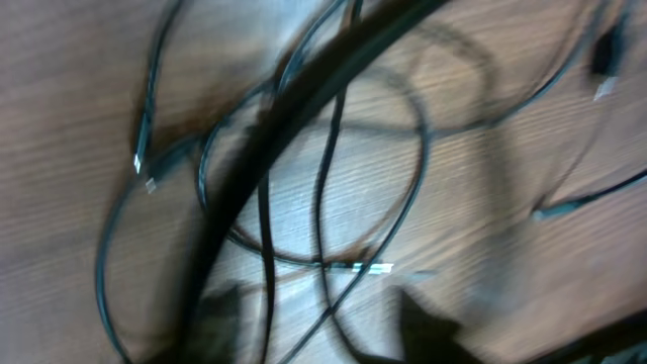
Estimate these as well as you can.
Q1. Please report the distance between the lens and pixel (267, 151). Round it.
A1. I'd estimate 19 cm.

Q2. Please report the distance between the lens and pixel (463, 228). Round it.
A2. I'd estimate 25 cm.

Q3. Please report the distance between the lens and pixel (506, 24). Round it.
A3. I'd estimate 19 cm.

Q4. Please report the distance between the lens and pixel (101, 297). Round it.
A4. I'd estimate 20 cm.

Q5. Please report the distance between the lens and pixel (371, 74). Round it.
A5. I'd estimate 19 cm.

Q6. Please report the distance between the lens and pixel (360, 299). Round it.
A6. I'd estimate 25 cm.

